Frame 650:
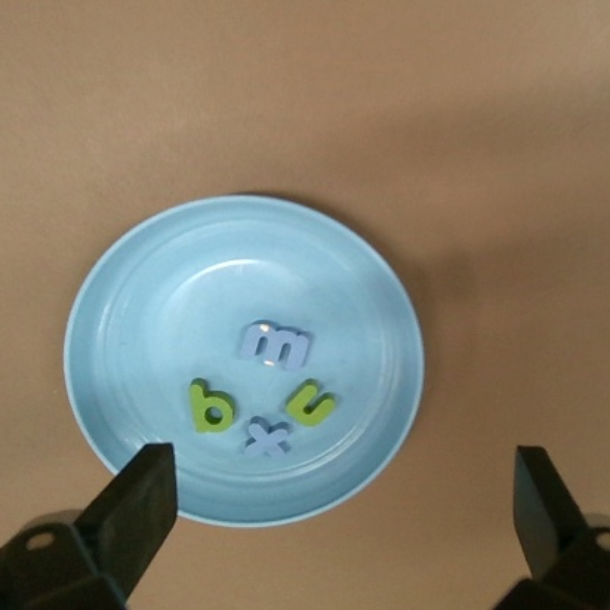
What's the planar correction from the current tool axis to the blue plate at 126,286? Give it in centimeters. Left by 13.3 cm, up by 3.4 cm
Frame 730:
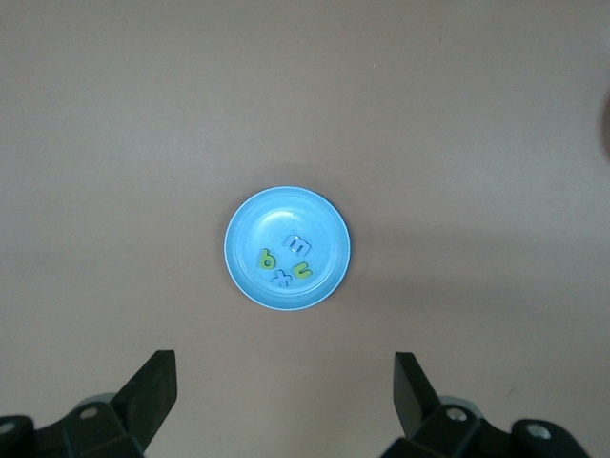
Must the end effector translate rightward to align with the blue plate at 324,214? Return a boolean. True
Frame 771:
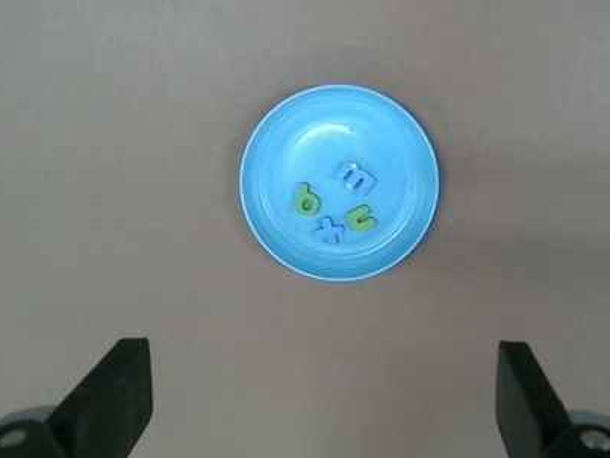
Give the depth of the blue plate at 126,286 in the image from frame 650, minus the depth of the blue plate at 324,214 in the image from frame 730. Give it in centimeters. -27.3 cm
